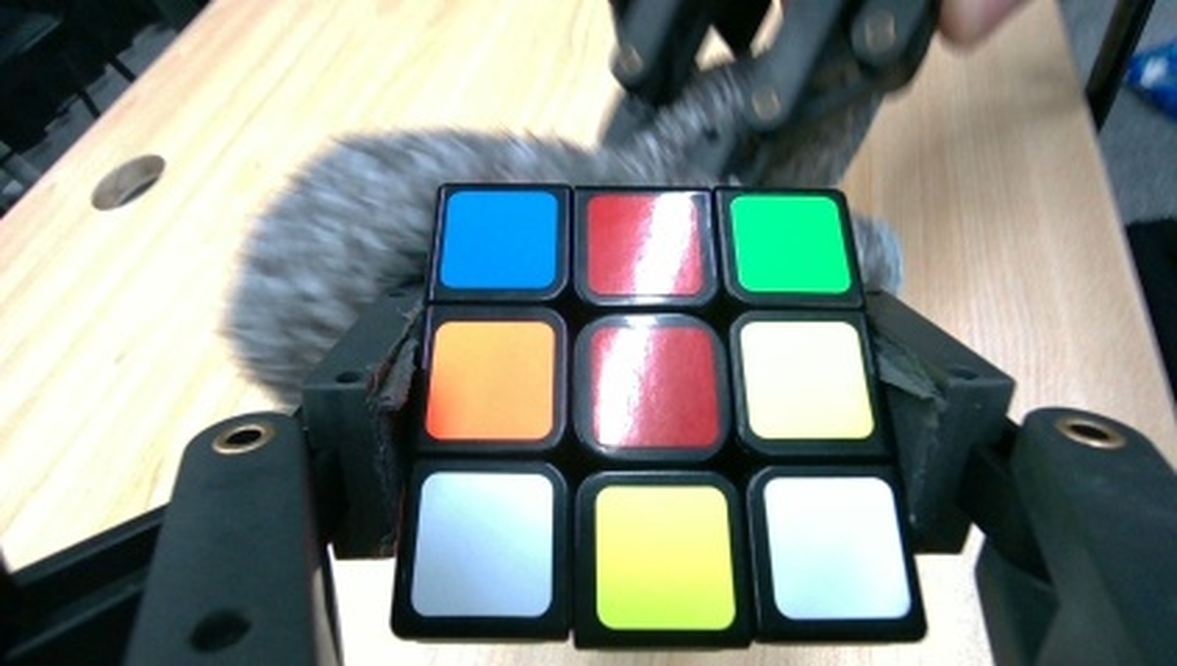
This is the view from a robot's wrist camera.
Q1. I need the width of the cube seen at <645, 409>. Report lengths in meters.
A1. 0.020 m.

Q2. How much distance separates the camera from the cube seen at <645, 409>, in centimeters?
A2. 8.1 cm.

